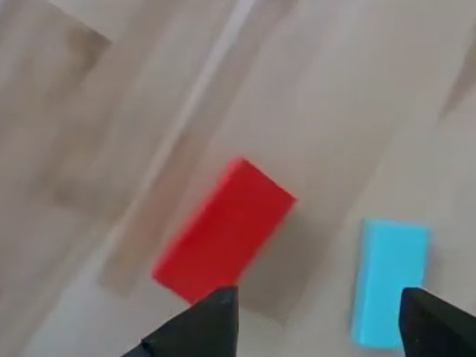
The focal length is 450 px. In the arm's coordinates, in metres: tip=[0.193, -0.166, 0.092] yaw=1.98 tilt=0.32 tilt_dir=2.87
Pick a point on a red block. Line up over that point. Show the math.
Red block: at (224, 228)
Where the gripper would land: (260, 249)
Gap right in the image ≈ -0.020 m
Gap up in the image ≈ 0.013 m
Image right, in the arm's axes = (cos(yaw), sin(yaw)) = (cos(1.98), sin(1.98)) = (-0.398, 0.917)
Image up, in the arm's axes = (-sin(yaw), cos(yaw)) = (-0.917, -0.398)
Move = gap right · image right + gap up · image up = -0.020 · (-0.398, 0.917) + 0.013 · (-0.917, -0.398) = (-0.004, -0.024) m
New position = tip + move = (0.193, -0.166) + (-0.004, -0.024) = (0.189, -0.190) m
Distance to move = √((-0.004)² + (-0.024)²) = 0.024 m
Lined up to begin with (within 0.02 m)? 0.024 ≥ 0.02, so no
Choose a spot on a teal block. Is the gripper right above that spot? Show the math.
Teal block: at (390, 279)
Where the gripper would land: (260, 249)
Gap right in the image ≈ 0.063 m
Gap up in the image ≈ -0.016 m
Image right, in the arm's axes = (cos(yaw), sin(yaw)) = (cos(1.98), sin(1.98)) = (-0.398, 0.917)
Image up, in the arm's axes = (-sin(yaw), cos(yaw)) = (-0.917, -0.398)
Move = gap right · image right + gap up · image up = 0.063 · (-0.398, 0.917) + (-0.016) · (-0.917, -0.398) = (-0.010, 0.064) m
New position = tip + move = (0.193, -0.166) + (-0.010, 0.064) = (0.183, -0.102) m
Distance to move = √((-0.010)² + 0.064²) = 0.065 m
Lined up (within 0.02 m)? 0.065 ≥ 0.02, so no
